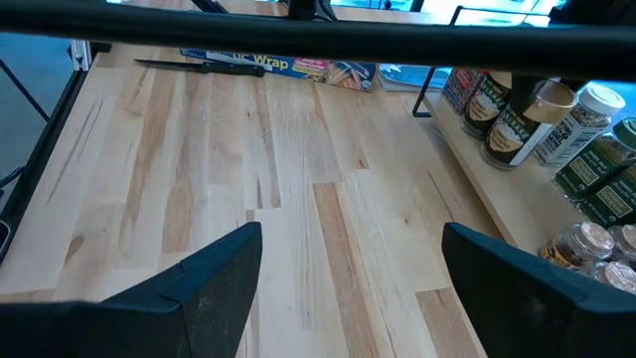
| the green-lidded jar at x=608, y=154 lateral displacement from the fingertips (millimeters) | 315 to the right |
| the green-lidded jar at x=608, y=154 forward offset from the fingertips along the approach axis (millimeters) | 257 |
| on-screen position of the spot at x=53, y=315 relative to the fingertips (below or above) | below |
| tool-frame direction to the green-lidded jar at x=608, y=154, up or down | down |
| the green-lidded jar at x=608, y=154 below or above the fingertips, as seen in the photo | above |
